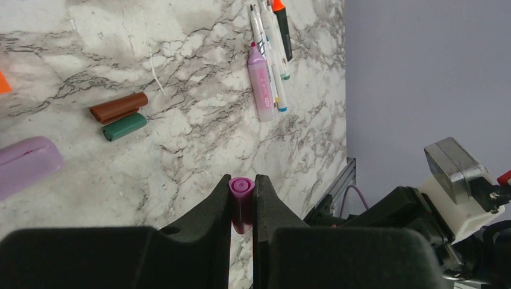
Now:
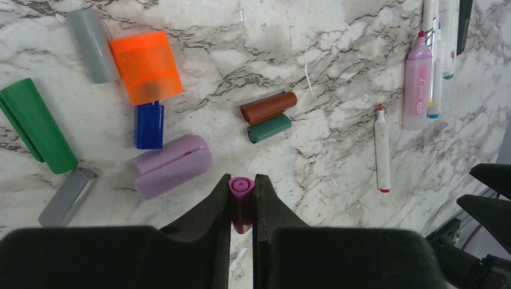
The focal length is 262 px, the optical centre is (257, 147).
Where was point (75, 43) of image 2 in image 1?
out of view
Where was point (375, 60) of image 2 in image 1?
[220, 65]
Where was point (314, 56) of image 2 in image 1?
[160, 62]
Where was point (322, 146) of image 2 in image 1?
[186, 140]
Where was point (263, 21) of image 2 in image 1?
[98, 30]
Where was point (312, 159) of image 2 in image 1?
[179, 153]
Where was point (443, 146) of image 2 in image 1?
[300, 134]
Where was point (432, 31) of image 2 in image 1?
[262, 42]
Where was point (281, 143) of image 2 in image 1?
[142, 141]
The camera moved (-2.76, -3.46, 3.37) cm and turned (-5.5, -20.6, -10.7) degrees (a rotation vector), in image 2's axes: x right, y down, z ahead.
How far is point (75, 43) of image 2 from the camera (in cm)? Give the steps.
Same point in image 1: out of view, so can't triangulate
Estimated depth ≈ 11.6 cm
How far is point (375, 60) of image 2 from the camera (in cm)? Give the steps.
Same point in image 1: (220, 65)
Lens distortion: small
Corrected for the turn = (220, 65) rotated by (5.5, 20.6, 10.7) degrees = (335, 37)
Parallax in x = 335 - 375 = -40 px
Pixels from centre = 335 - 257 = 78 px
Depth = (focal length * move right - pixels from centre * move ahead) / parallax = (262 * (-2.76) - 78 * 3.37) / (-40) = (-723.12 - 262.86) / (-40) = -985.98 / (-40) = 24.6 cm
